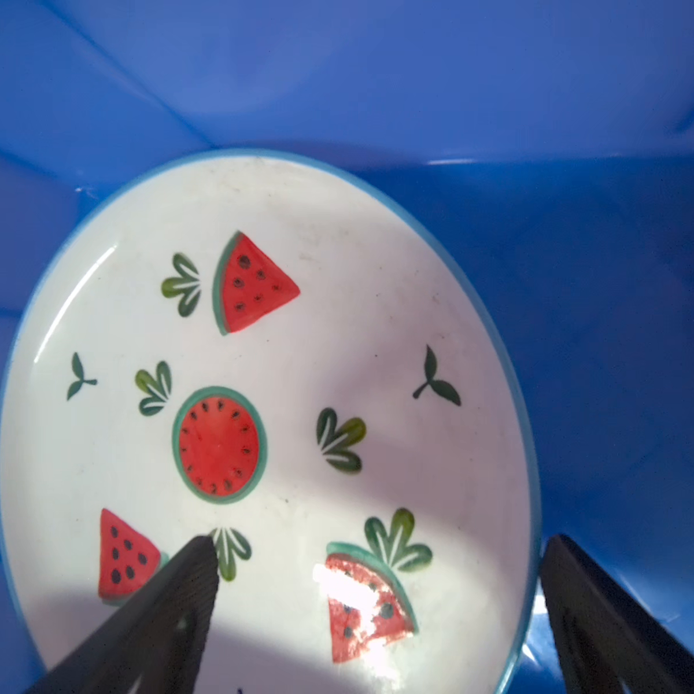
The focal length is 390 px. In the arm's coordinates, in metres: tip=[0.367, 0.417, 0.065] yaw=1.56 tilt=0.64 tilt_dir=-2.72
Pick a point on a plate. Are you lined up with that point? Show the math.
Plate: pixel (260, 381)
Spot straight below the gripper: (403, 520)
Error right in the image ≈ -0.051 m
Error up in the image ≈ 0.040 m
Image right, in the arm's axes = (cos(yaw), sin(yaw)) = (cos(1.56), sin(1.56)) = (0.011, 1.000)
Image up, in the arm's axes = (-sin(yaw), cos(yaw)) = (-1.000, 0.011)
Move = error right × image right + error up × image up = -0.051 × (0.011, 1.000) + 0.040 × (-1.000, 0.011) = (-0.041, -0.051) m
New position = tip + move = (0.367, 0.417) + (-0.041, -0.051) = (0.326, 0.366) m
Length of the move = √((-0.041)² + (-0.051)²) = 0.065 m
Lined up (within 0.02 m)? 0.065 ≥ 0.02, so no
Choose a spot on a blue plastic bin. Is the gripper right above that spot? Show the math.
Blue plastic bin: pixel (595, 138)
Spot straight below the gripper: (403, 520)
Error right in the image ≈ 0.060 m
Error up in the image ≈ 0.108 m
Image right, in the arm's axes = (cos(yaw), sin(yaw)) = (cos(1.56), sin(1.56)) = (0.011, 1.000)
Image up, in the arm's axes = (-sin(yaw), cos(yaw)) = (-1.000, 0.011)
Move = error right × image right + error up × image up = 0.060 × (0.011, 1.000) + 0.108 × (-1.000, 0.011) = (-0.107, 0.061) m
New position = tip + move = (0.367, 0.417) + (-0.107, 0.061) = (0.260, 0.478) m
Length of the move = √((-0.107)² + 0.061²) = 0.123 m
Lined up (within 0.02 m)? 0.123 ≥ 0.02, so no
